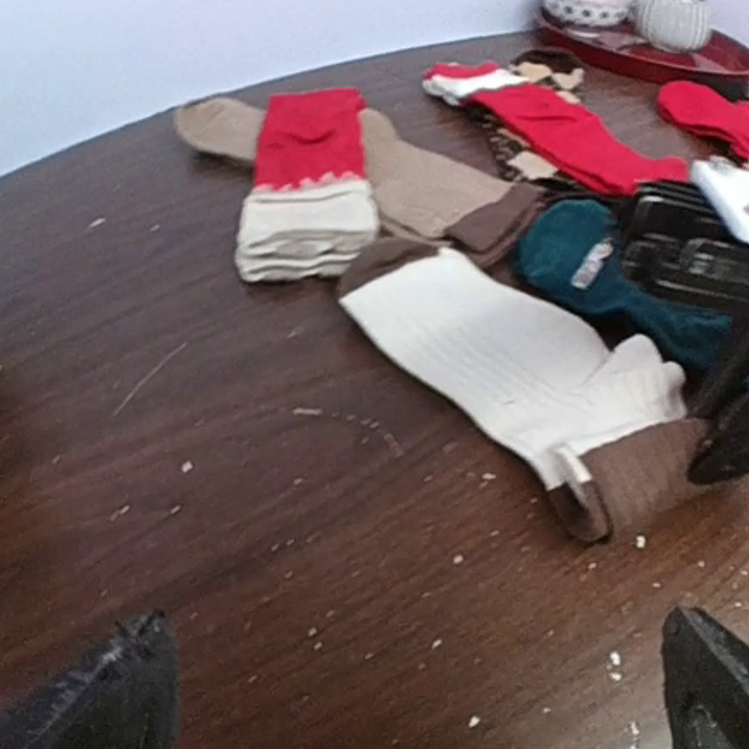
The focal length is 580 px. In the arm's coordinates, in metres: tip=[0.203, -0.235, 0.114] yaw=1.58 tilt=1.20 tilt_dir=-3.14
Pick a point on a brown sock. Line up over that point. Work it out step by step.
Brown sock: pixel (424, 190)
Going straight down, the gripper lands at: (416, 722)
Offset right in the image ≈ 0.002 m
Offset up in the image ≈ 0.303 m
Image right, in the arm's axes = (cos(yaw), sin(yaw)) = (cos(1.58), sin(1.58)) = (-0.009, 1.000)
Image up, in the arm's axes = (-sin(yaw), cos(yaw)) = (-1.000, -0.009)
Move = offset right * image right + offset up * image up = 0.002 * (-0.009, 1.000) + 0.303 * (-1.000, -0.009) = (-0.303, -0.001) m
New position = tip + move = (0.203, -0.235) + (-0.303, -0.001) = (-0.100, -0.236) m
Distance to move = sqrt((-0.303)^2 + (-0.001)^2) = 0.303 m
Already lined up (within 0.02 m)? 0.303 >= 0.02, so no
